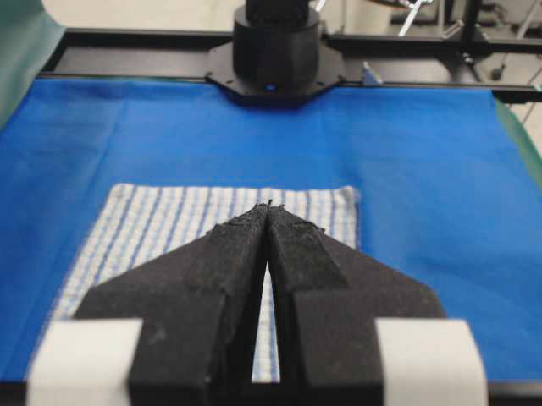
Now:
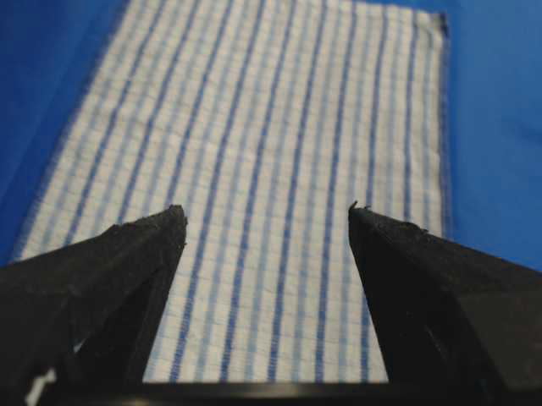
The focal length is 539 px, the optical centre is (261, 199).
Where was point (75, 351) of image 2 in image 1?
on the gripper
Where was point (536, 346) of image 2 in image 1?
on the gripper
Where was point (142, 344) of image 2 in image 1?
on the gripper
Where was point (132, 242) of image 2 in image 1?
on the gripper
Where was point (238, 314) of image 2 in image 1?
out of view
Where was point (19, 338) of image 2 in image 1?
on the gripper
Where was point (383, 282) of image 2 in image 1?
on the gripper
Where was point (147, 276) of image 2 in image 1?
on the gripper
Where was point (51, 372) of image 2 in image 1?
on the gripper
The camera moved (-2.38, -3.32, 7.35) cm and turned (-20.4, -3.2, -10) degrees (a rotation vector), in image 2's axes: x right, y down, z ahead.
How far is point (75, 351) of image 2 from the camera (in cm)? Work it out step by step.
In image 1: it moves with the camera, so can't triangulate
Depth by eye ≈ 9.4 cm
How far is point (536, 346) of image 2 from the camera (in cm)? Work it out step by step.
In image 1: it moves with the camera, so can't triangulate
Depth by eye ≈ 8.7 cm
